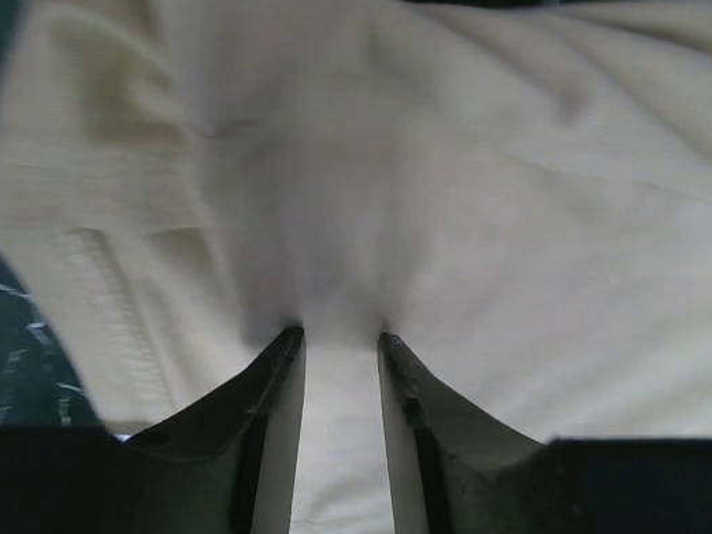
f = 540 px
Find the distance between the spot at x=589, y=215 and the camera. About 14.0 cm
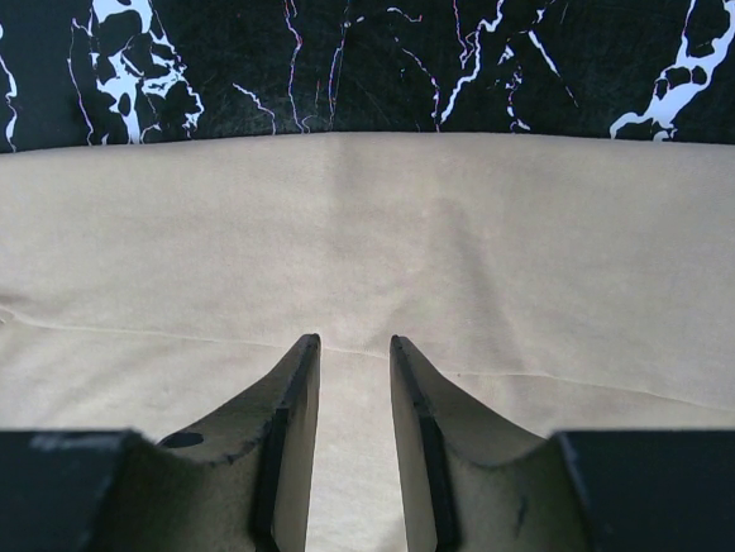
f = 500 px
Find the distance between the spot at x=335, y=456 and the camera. About 25.6 cm
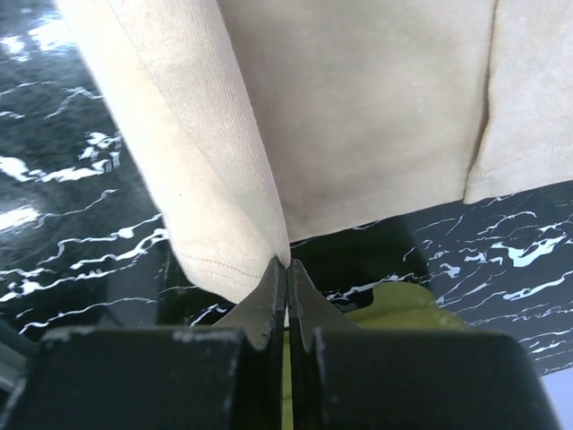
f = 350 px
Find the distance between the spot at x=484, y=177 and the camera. About 19.0 cm
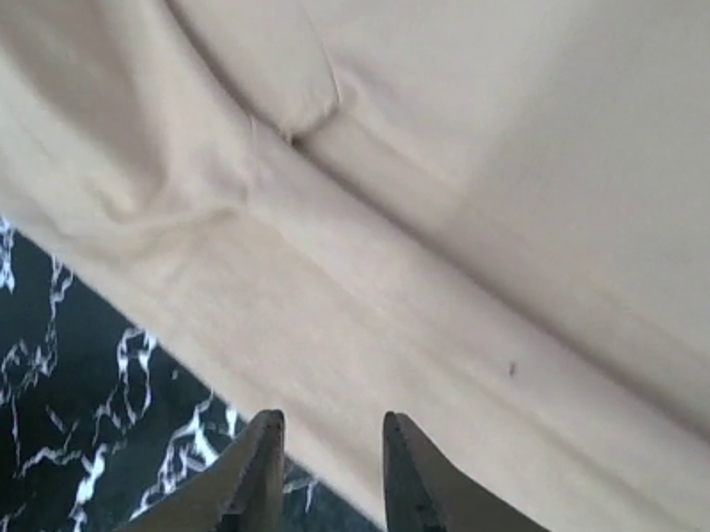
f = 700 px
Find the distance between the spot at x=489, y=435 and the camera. About 24.7 cm
